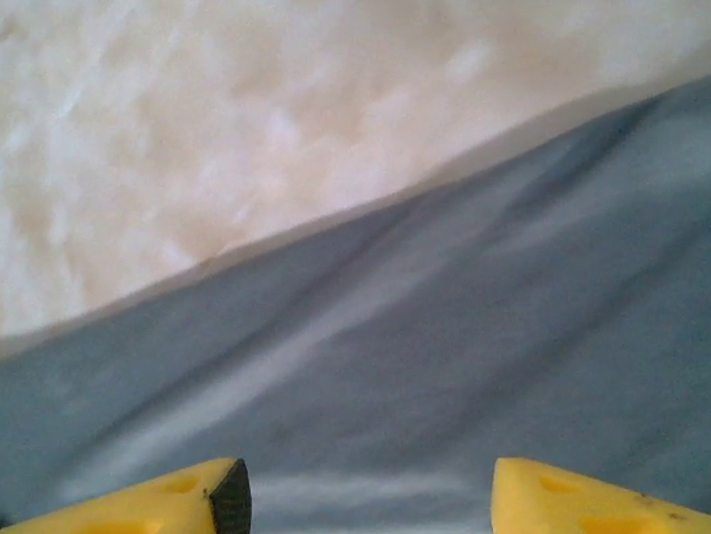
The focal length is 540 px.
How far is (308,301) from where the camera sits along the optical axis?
22.9cm

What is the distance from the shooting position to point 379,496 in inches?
8.93

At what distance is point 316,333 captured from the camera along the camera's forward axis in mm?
230

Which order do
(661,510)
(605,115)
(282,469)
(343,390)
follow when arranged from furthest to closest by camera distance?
(282,469), (343,390), (605,115), (661,510)

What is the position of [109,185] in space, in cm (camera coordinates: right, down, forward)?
(-12.5, -4.1, 27.5)

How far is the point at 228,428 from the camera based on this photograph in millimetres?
261

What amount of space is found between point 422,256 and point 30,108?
236 millimetres

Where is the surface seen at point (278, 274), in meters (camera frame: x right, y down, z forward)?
(-0.033, 0.003, 0.234)

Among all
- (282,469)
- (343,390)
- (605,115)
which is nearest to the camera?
(605,115)

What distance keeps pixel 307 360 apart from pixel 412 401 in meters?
0.050

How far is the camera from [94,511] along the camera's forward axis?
7.1 centimetres

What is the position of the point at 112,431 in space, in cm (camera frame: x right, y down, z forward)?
(-13.8, 9.3, 30.2)

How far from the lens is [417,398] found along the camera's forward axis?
0.212 m

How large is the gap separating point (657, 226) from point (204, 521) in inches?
6.14

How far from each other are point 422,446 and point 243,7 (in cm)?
19.4

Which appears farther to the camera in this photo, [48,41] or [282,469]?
[48,41]

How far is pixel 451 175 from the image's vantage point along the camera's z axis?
0.194 metres

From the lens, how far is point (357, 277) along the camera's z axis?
21.7 cm

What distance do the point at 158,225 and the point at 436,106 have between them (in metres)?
0.148

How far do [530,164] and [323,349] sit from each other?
4.42 inches

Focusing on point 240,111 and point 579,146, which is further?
point 240,111

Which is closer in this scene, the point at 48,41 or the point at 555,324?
the point at 555,324

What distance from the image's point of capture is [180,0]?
238 mm
